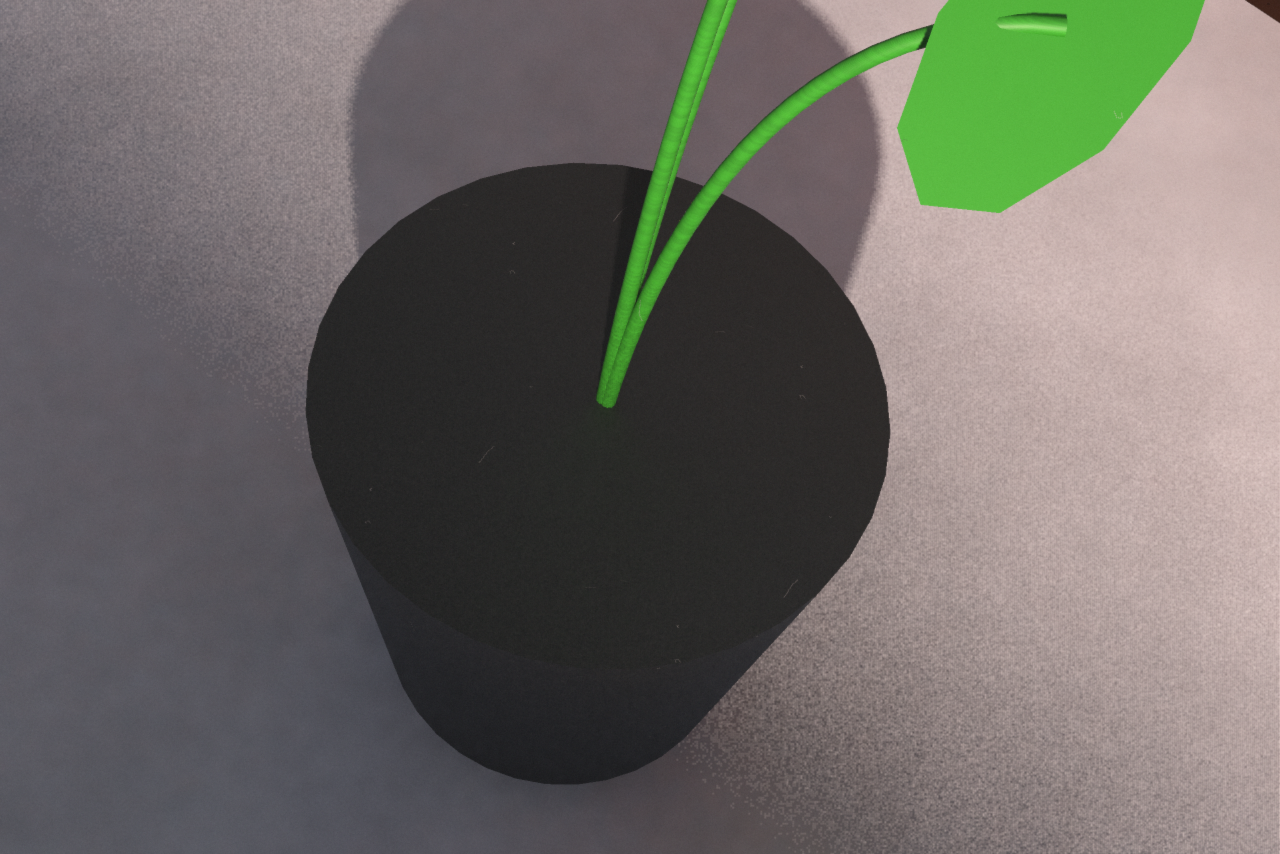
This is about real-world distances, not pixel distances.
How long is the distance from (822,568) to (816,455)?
3.1cm

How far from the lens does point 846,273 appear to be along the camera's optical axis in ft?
2.428

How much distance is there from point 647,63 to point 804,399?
0.809 feet

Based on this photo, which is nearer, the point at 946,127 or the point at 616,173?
the point at 946,127

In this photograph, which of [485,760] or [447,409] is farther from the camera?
[485,760]

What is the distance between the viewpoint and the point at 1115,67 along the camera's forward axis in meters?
0.427

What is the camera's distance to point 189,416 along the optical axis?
687 mm

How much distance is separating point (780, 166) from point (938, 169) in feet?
1.114

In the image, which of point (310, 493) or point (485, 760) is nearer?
point (485, 760)

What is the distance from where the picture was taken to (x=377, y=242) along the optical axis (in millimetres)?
571

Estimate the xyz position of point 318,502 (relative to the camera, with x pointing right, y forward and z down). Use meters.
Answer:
(-0.096, 0.677, 0.023)

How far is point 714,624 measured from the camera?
52.8 cm

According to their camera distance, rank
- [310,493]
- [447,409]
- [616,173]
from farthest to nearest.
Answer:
1. [310,493]
2. [616,173]
3. [447,409]

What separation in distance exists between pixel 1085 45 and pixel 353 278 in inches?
8.30

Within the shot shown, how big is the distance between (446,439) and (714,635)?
8.0 cm

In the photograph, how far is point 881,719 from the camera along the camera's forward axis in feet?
2.172

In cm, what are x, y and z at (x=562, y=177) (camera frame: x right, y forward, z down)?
(-2.0, 58.7, -6.5)

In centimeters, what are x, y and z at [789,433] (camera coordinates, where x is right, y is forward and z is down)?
(3.7, 55.6, 0.2)

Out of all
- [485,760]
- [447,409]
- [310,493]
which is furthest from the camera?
[310,493]

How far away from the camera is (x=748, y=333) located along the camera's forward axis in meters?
0.569

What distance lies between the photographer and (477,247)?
57.3 cm

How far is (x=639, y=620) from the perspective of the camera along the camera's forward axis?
1.727 feet

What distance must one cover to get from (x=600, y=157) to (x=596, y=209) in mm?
173
